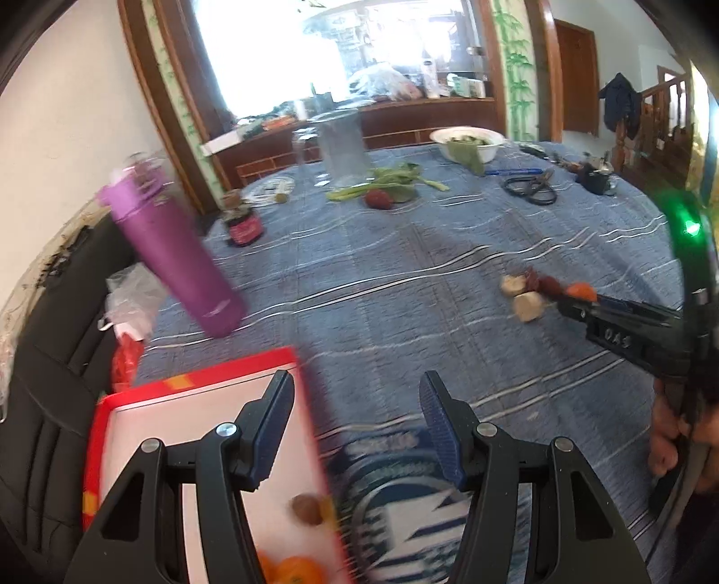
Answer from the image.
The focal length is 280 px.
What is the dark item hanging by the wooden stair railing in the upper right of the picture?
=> A dark jacket or coat
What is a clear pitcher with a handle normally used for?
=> It is used for holding and pouring drinks such as water.
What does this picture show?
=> A table covered with a blue striped cloth holds various household items and food in front of a bright window, with black gripper jaws in the foreground and a hand holding another black gripper at the right.
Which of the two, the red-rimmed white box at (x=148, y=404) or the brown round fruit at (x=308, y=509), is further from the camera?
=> red-rimmed white box
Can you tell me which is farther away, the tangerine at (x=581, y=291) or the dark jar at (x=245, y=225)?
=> dark jar
